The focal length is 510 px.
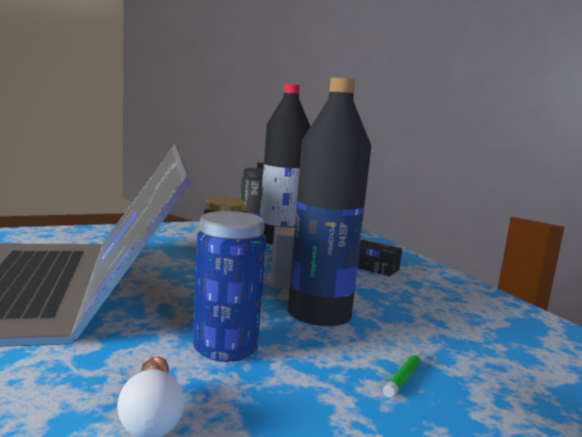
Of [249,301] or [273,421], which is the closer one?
[273,421]

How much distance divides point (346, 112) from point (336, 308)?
0.247 meters

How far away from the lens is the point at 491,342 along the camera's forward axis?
66.0 cm

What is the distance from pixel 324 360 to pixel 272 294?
197 mm

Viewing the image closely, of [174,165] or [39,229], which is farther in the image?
[39,229]

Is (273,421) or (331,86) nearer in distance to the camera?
(273,421)

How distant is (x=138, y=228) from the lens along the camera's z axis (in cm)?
60.3

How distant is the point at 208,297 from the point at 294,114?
524mm

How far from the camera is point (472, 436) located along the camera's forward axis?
46.5 centimetres

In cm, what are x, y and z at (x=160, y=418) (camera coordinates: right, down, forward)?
(-10.3, 15.7, 39.6)

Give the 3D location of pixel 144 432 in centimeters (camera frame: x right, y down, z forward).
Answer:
(-11.6, 16.9, 39.6)

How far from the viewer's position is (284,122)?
0.959 m

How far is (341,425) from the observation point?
0.461m

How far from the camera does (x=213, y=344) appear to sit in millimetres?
539

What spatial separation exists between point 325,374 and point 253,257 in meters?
0.148

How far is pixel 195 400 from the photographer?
476mm

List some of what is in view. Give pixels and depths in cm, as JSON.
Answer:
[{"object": "marker", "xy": [402, 375], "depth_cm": 53.5}, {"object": "bulb", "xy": [151, 401], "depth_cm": 39.5}, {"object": "laptop", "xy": [24, 282], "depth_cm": 68.0}, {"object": "jar", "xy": [228, 285], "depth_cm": 52.3}]

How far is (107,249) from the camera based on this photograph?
2.455 feet
